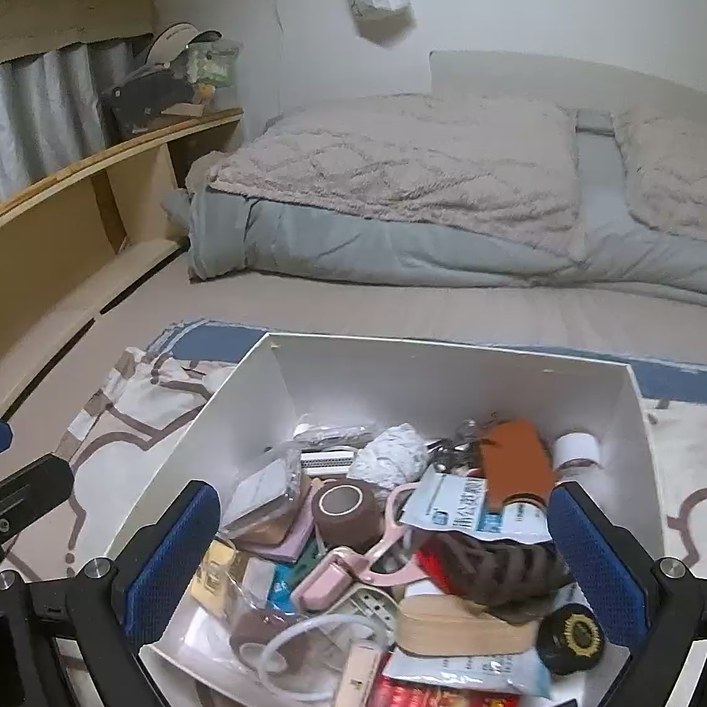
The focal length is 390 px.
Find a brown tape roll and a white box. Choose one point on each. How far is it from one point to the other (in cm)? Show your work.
Brown tape roll: pixel (344, 510), depth ≈ 24.0 cm
White box: pixel (351, 381), depth ≈ 34.3 cm
Offset in the image plane ≈ 8.1 cm
Depth offset = 34.3 - 24.0 = 10.3 cm
Distance = sqrt(offset in the image plane^2 + depth offset^2) = sqrt(8.1^2 + 10.3^2) = 13.1 cm
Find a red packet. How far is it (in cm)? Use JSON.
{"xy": [394, 702], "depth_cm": 17.1}
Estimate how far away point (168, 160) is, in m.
0.713
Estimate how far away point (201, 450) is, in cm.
26.6
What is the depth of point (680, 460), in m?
0.288
